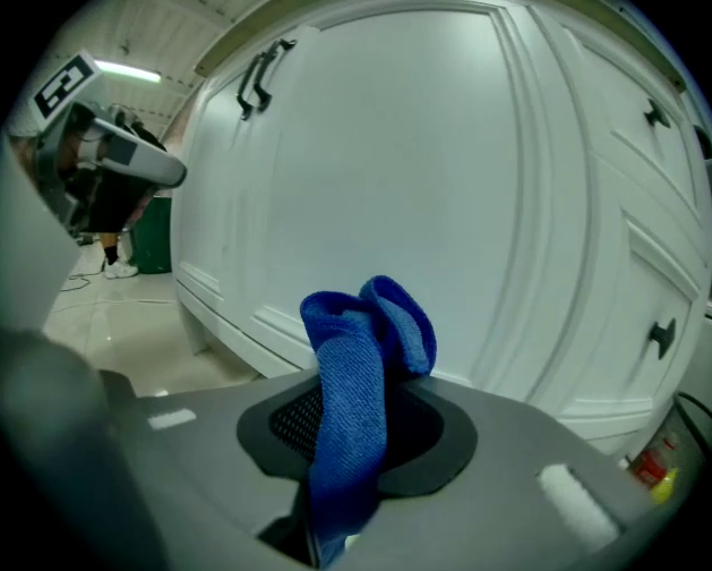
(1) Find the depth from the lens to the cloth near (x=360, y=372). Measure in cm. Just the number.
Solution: 8.2
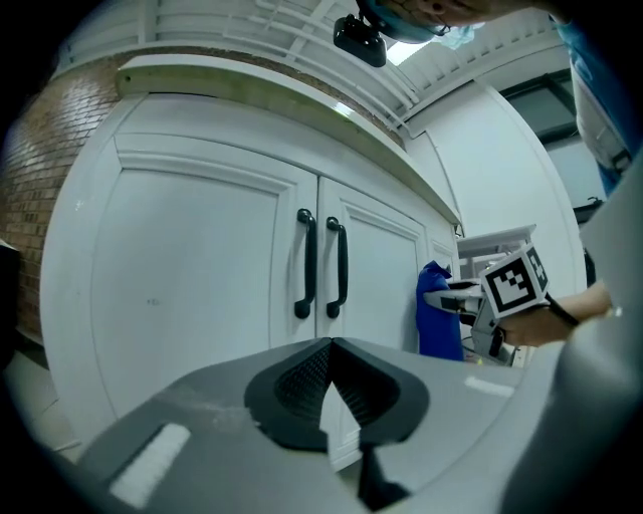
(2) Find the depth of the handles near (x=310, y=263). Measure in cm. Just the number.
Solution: 14.2
